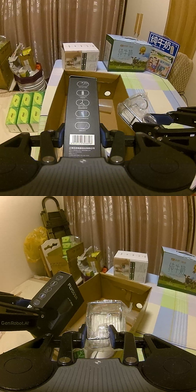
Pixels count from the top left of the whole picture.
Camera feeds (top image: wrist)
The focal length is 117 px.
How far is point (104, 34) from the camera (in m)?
1.34
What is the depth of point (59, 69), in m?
0.63
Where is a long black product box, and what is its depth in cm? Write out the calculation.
Position in the image: (81, 107)
Edge pixels: (65, 116), (99, 117)
Apparent size = √((99 - 65)² + (117 - 116)²) = 34 px
Real size ≈ 3.9 cm
Distance from the camera = focal length × real size / apparent size = 117 × 3.9 / 34 = 13.4 cm
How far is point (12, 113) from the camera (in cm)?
60.4
